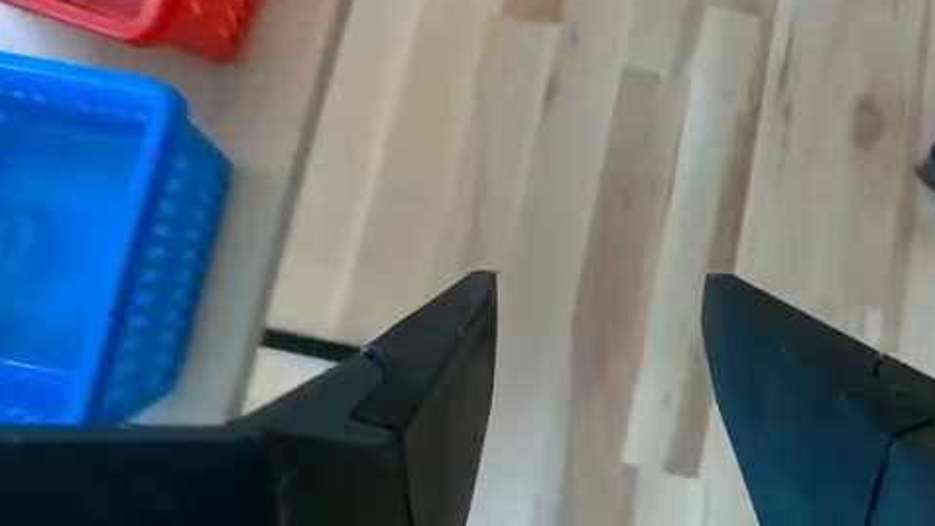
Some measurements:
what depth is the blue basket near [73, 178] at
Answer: That's 25.0 cm.
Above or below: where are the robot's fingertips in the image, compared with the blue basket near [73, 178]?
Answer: In the image, the robot's fingertips are below the blue basket near [73, 178].
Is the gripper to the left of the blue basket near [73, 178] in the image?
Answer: no
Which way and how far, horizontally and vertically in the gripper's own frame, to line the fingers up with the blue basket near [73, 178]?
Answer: It's 20.1 cm left and 2.4 cm down in the gripper's frame.
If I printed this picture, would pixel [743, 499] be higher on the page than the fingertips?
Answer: No.
